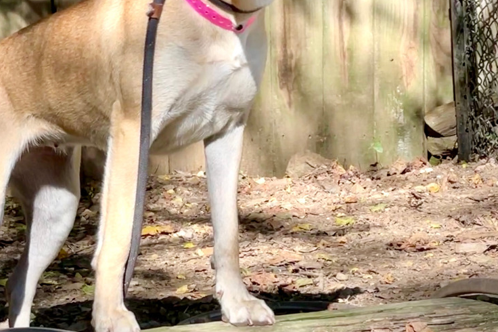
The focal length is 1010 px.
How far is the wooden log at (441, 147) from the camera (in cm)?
658.6
